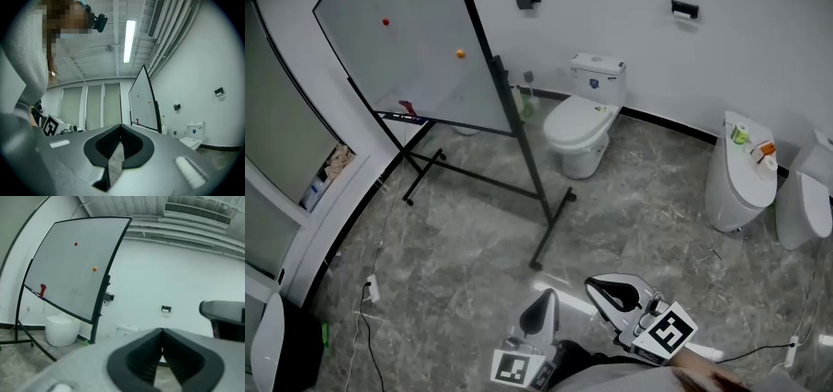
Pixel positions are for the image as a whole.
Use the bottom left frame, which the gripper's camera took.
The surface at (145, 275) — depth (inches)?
70.1 inches
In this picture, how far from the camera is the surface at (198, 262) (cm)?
142.4 centimetres
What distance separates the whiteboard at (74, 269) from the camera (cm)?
74.0 centimetres
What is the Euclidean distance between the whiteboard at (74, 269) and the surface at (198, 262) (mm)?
2003 millimetres
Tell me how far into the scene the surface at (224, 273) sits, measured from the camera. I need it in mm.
1166 millimetres
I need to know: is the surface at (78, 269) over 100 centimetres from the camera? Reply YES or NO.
NO
